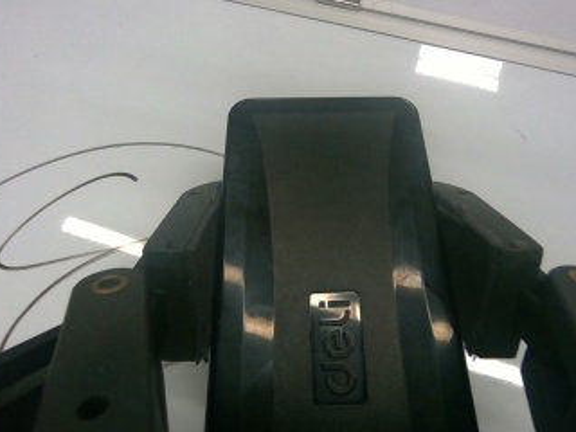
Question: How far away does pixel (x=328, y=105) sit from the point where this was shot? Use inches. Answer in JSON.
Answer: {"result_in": 3.8}

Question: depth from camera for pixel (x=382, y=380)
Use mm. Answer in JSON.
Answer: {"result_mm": 68}

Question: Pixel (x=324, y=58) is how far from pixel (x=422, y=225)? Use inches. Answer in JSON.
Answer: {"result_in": 3.7}

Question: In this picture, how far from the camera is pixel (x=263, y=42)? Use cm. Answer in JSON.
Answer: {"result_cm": 15.3}

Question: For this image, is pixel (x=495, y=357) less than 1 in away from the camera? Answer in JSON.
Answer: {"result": false}

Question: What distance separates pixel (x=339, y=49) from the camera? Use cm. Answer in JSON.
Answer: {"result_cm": 15.2}

